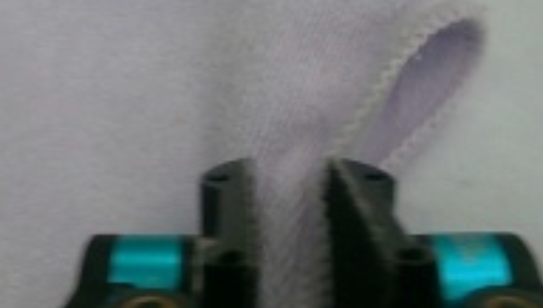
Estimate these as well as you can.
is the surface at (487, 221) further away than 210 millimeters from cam No
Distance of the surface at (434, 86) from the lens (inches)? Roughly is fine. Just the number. 5
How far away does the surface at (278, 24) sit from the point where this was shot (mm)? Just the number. 130
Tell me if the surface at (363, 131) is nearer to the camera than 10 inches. Yes
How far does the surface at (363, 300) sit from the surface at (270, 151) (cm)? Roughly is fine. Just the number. 4
